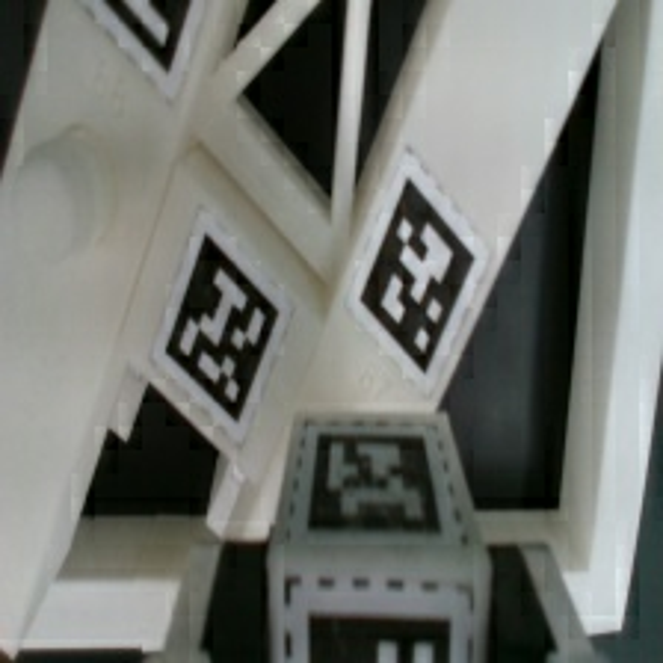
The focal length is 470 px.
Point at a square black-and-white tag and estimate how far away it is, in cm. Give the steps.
Pixel: (223, 335)
Opposite edges: (170, 308), (279, 345)
Size in pixels = sqrt((279 - 170)^2 + (345 - 308)^2) = 115 px
Actual size: about 2.6 cm
Distance from the camera = focal length * actual size / size in pixels = 470 * 2.6 / 115 = 10.6 cm
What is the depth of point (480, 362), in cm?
22.1
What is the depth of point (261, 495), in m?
0.119
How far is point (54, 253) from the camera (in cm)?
9.0
